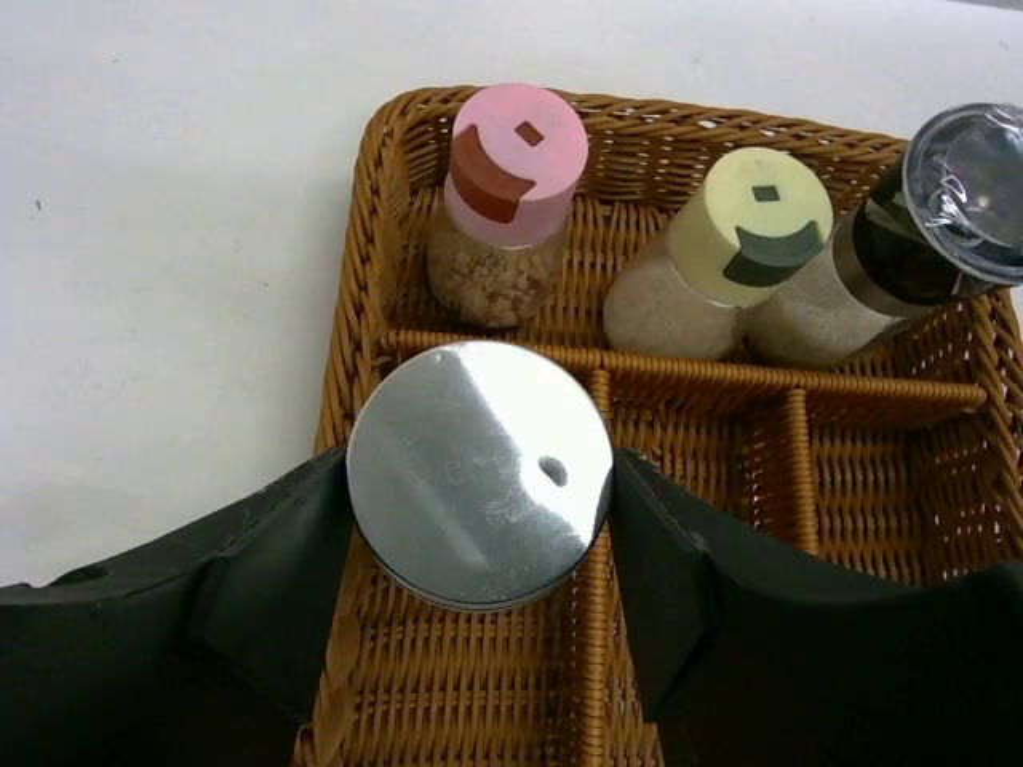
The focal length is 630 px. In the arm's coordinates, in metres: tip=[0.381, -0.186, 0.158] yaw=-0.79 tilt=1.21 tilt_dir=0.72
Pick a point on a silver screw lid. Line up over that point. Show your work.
Silver screw lid: pixel (481, 446)
Where the gripper would land: (480, 461)
Gap right in the image ≈ -0.001 m
Gap up in the image ≈ -0.001 m
Image right, in the arm's axes = (cos(yaw), sin(yaw)) = (cos(-0.79), sin(-0.79)) = (0.704, -0.710)
Image up, in the arm's axes = (-sin(yaw), cos(yaw)) = (0.710, 0.704)
Move = gap right · image right + gap up · image up = -0.001 · (0.704, -0.710) + (-0.001) · (0.710, 0.704) = (-0.001, 0.000) m
Target = tip + move = (0.381, -0.186) + (-0.001, 0.000) = (0.380, -0.186) m
Distance to move = √((-0.001)² + 0.000²) = 0.001 m
Lined up before the move (within 0.02 m)? 0.001 < 0.02, so yes
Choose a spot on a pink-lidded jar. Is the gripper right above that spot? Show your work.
Pink-lidded jar: pixel (499, 227)
Where the gripper would land: (480, 461)
Gap right in the image ≈ 0.011 m
Gap up in the image ≈ 0.093 m
Image right, in the arm's axes = (cos(yaw), sin(yaw)) = (cos(-0.79), sin(-0.79)) = (0.704, -0.710)
Image up, in the arm's axes = (-sin(yaw), cos(yaw)) = (0.710, 0.704)
Move = gap right · image right + gap up · image up = 0.011 · (0.704, -0.710) + 0.093 · (0.710, 0.704) = (0.074, 0.058) m
Target = tip + move = (0.381, -0.186) + (0.074, 0.058) = (0.455, -0.128) m
Distance to move = √(0.074² + 0.058²) = 0.094 m
Lined up (within 0.02 m)? 0.094 ≥ 0.02, so no
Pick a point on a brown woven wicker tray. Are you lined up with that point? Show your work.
Brown woven wicker tray: pixel (875, 464)
Where the gripper would land: (480, 461)
Gap right in the image ≈ 0.208 m
Gap up in the image ≈ 0.030 m
Image right, in the arm's axes = (cos(yaw), sin(yaw)) = (cos(-0.79), sin(-0.79)) = (0.704, -0.710)
Image up, in the arm's axes = (-sin(yaw), cos(yaw)) = (0.710, 0.704)
Move = gap right · image right + gap up · image up = 0.208 · (0.704, -0.710) + 0.030 · (0.710, 0.704) = (0.168, -0.127) m
Target = tip + move = (0.381, -0.186) + (0.168, -0.127) = (0.549, -0.313) m
Distance to move = √(0.168² + (-0.127)²) = 0.211 m
Lined up (within 0.02 m)? 0.211 ≥ 0.02, so no
